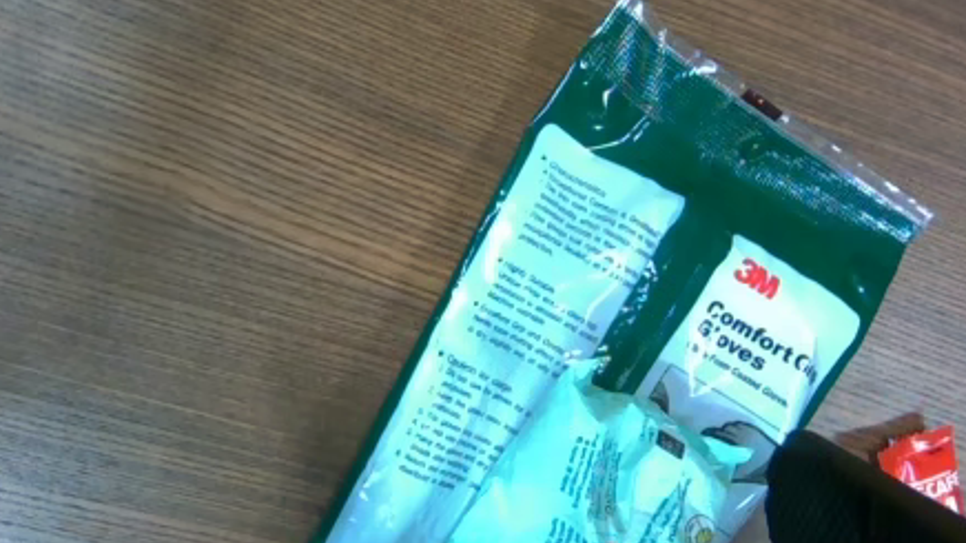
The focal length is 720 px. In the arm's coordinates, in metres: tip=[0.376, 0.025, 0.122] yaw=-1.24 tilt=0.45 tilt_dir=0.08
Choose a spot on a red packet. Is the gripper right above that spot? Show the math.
Red packet: pixel (920, 457)
Going straight down, the gripper lands at: (338, 318)
Error right in the image: about 0.210 m
Error up in the image: about -0.052 m
Image right, in the arm's axes = (cos(yaw), sin(yaw)) = (cos(-1.24), sin(-1.24)) = (0.325, -0.946)
Image up, in the arm's axes = (-sin(yaw), cos(yaw)) = (0.946, 0.325)
Move = error right * image right + error up * image up = 0.210 * (0.325, -0.946) + (-0.052) * (0.946, 0.325) = (0.019, -0.216) m
New position = tip + move = (0.376, 0.025) + (0.019, -0.216) = (0.395, -0.191) m
Length of the move = sqrt(0.019^2 + (-0.216)^2) = 0.217 m
Lined up (within 0.02 m)? 0.217 >= 0.02, so no
